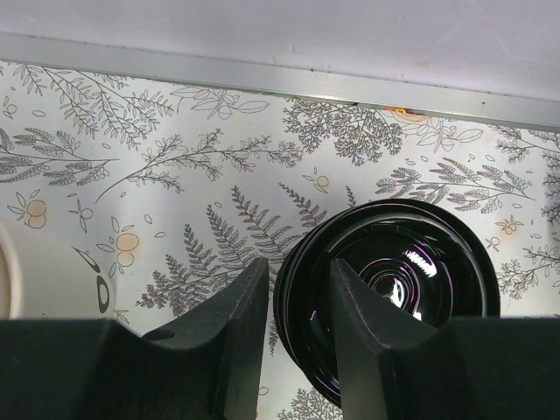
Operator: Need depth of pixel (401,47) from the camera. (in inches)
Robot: 9.5 inches
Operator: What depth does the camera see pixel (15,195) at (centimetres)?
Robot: 23.6 centimetres
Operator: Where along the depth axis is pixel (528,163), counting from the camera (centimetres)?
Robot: 25.0 centimetres
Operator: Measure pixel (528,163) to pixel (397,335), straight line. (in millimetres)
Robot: 242 millimetres
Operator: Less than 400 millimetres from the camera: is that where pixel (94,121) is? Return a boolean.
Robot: true
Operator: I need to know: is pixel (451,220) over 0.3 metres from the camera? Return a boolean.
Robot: false
